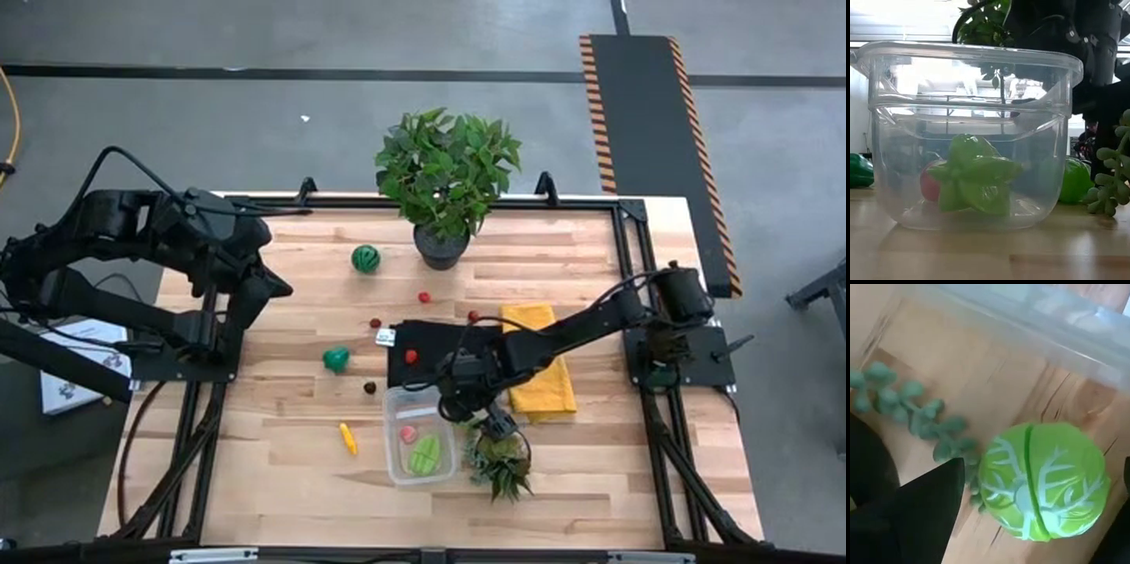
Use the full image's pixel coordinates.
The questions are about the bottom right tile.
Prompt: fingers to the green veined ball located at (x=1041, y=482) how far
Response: 0.8 in.

